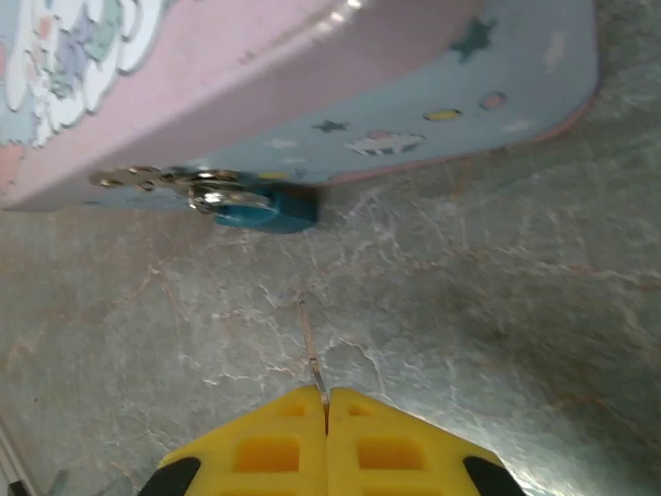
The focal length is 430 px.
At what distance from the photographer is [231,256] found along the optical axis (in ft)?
0.593

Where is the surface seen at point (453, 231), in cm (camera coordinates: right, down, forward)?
(3.2, -0.4, 11.3)

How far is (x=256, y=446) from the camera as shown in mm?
72

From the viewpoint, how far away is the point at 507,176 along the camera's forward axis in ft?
0.338

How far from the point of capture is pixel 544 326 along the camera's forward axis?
9.8cm

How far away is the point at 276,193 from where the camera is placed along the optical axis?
0.413 ft

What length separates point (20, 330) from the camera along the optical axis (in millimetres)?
440

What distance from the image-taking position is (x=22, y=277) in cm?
43.0

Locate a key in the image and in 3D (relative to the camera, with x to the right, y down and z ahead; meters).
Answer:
(310,339), at (-0.007, 0.032, 0.150)

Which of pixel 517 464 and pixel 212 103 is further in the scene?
pixel 517 464

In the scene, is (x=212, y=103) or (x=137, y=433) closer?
(x=212, y=103)

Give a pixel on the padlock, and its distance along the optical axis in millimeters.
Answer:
(265, 214), 126 millimeters

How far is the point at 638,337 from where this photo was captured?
86 mm

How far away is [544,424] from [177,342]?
0.561ft

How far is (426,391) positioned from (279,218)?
2.56 inches

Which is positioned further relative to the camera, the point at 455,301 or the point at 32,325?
the point at 32,325

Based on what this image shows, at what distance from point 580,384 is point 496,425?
2.3 cm

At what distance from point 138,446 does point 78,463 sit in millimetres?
118

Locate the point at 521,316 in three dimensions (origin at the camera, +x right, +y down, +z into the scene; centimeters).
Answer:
(4.5, 1.6, 10.1)
